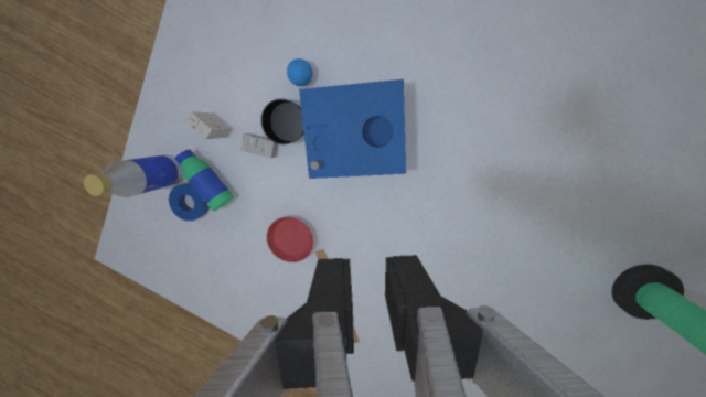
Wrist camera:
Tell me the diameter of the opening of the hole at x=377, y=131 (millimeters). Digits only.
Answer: 44
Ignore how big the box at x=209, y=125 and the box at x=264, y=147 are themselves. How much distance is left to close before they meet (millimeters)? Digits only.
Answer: 31
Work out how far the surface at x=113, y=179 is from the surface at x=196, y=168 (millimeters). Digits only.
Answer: 112
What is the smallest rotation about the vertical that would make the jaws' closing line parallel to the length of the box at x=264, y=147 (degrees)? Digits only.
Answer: 15
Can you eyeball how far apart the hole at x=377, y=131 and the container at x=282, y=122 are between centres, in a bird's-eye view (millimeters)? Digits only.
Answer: 151
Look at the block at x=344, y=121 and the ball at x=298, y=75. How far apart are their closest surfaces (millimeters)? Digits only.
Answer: 11
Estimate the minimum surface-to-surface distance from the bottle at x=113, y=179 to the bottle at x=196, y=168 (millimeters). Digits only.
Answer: 14
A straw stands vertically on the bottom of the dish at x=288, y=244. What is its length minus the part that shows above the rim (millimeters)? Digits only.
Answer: 13
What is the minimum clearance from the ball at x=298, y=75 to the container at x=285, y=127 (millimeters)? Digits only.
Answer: 24
